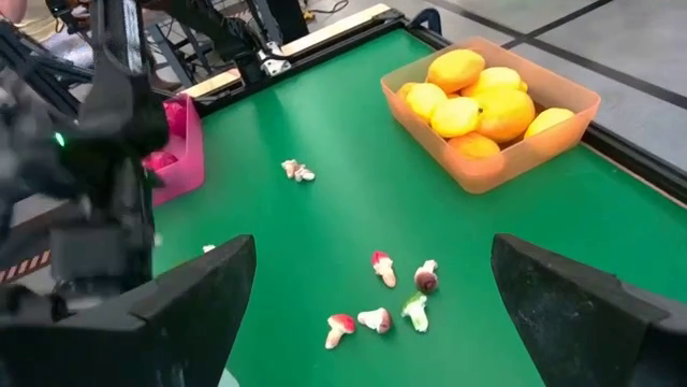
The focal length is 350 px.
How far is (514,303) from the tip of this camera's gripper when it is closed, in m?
0.041

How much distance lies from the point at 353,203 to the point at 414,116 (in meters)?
0.149

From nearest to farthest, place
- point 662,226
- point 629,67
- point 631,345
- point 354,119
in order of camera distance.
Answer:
point 631,345, point 662,226, point 354,119, point 629,67

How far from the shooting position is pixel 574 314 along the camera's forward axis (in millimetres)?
73

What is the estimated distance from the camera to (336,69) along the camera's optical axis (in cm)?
77.7

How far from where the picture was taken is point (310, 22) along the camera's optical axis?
3398 mm

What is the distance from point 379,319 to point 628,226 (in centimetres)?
28.3

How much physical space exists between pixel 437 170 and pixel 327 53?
0.467 meters

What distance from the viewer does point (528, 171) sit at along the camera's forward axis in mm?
451

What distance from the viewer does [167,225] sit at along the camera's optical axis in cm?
57.7

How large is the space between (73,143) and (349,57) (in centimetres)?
64.3

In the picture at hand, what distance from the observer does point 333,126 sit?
2.086ft

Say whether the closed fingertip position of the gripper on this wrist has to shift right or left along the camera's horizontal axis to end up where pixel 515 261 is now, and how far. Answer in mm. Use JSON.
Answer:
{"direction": "right", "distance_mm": 36}

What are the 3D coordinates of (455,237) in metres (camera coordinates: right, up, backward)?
(0.134, -0.052, -0.416)

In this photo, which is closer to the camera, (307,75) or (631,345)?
(631,345)

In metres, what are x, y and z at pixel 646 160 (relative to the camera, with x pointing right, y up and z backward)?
(0.347, 0.037, -0.397)

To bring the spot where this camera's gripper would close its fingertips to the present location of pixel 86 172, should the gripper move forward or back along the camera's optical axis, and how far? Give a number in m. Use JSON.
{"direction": "forward", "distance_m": 0.163}

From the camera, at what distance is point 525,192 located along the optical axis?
43.0 cm

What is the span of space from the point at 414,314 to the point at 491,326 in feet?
0.240

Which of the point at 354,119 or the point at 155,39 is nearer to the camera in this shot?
the point at 354,119

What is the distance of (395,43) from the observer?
30.88 inches

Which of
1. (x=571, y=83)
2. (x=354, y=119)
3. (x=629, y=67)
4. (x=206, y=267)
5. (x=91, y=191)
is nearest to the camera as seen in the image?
(x=206, y=267)

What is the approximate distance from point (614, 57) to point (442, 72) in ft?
6.659

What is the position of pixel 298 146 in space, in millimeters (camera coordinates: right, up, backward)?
(-77, 81, -620)

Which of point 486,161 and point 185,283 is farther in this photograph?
point 486,161

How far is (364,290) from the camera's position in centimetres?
40.0

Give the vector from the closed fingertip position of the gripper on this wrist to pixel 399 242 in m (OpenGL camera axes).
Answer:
(0.060, -0.042, -0.322)
